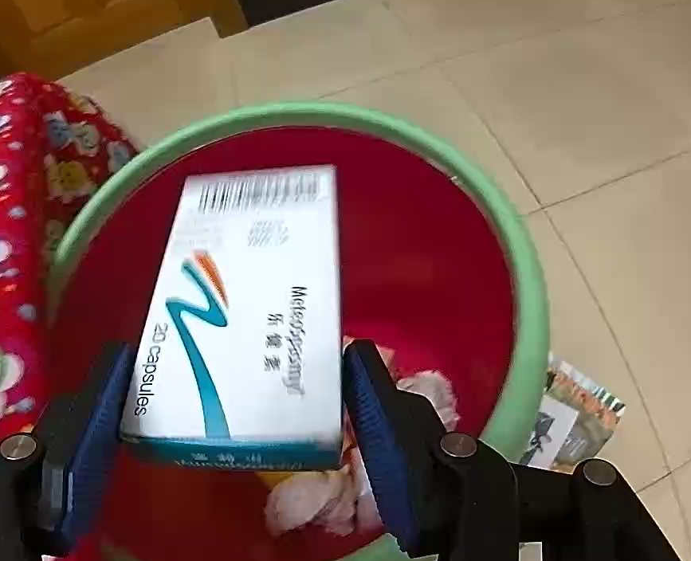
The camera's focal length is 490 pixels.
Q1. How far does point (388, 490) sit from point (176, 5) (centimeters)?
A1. My estimate is 170.7 centimeters.

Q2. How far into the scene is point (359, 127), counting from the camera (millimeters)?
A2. Approximately 243 millimeters.

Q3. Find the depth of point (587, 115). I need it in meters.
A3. Looks like 0.928 meters.

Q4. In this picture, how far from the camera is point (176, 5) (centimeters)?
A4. Looks like 139.0 centimeters.

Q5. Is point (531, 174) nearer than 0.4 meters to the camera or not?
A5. no

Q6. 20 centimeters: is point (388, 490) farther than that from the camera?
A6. no

